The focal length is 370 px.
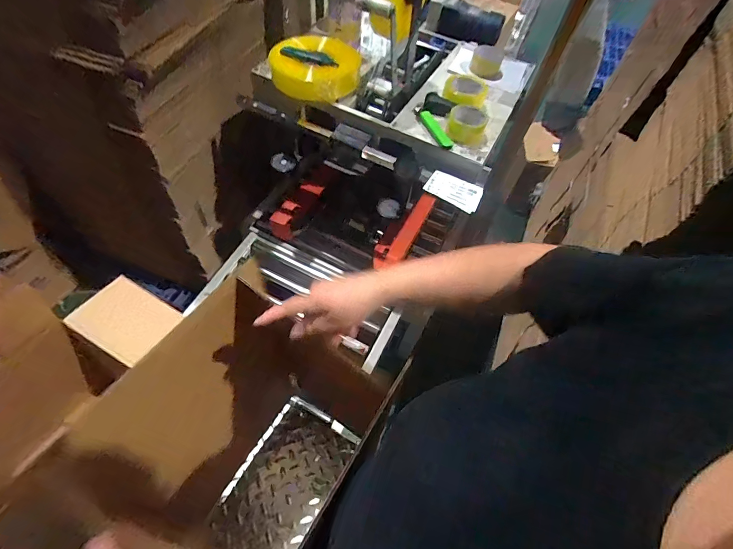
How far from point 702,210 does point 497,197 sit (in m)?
1.398

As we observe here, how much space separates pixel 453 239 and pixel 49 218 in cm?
152.1

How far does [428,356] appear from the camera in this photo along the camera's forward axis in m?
0.775

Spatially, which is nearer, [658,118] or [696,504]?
[696,504]

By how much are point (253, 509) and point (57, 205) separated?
1.326 meters

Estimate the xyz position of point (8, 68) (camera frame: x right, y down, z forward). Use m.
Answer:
(-0.878, -0.504, 0.895)

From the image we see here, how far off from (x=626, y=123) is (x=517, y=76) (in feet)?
1.096

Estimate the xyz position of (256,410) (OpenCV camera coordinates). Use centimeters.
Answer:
(-28.5, 35.4, 94.7)

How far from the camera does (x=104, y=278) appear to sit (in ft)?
5.172

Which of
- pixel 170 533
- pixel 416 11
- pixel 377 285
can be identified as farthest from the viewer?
pixel 416 11

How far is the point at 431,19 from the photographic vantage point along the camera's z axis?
1213mm

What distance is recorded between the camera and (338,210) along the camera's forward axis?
1.348 meters

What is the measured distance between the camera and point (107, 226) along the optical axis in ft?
4.722

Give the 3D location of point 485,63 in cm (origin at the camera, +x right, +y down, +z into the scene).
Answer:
(34.3, -60.8, 105.3)

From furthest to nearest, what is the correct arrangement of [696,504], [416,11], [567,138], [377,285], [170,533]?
[567,138] → [416,11] → [170,533] → [377,285] → [696,504]

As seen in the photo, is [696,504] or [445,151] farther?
[445,151]

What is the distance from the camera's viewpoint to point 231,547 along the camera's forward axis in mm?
798

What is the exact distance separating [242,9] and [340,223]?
28.19 inches

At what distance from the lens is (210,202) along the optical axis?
1.262 meters

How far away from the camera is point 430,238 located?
4.076 feet

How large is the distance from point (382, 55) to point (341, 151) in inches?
13.59

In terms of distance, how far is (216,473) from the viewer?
2.820 ft

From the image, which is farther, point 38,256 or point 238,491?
point 38,256
